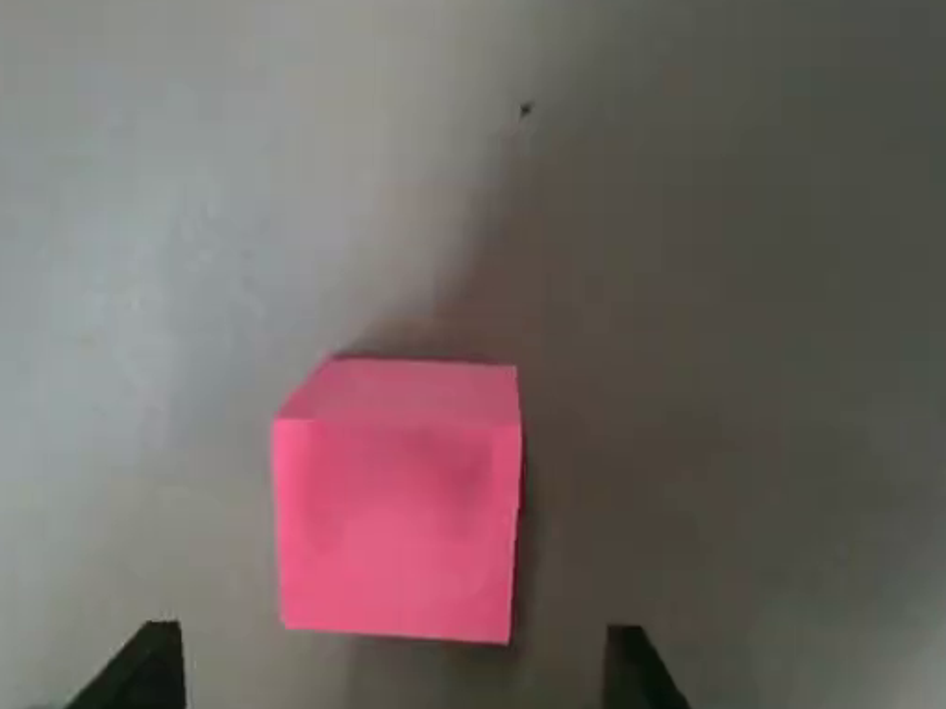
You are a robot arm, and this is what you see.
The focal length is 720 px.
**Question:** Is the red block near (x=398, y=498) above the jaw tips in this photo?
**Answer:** yes

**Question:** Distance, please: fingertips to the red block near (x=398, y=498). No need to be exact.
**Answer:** 3 centimeters

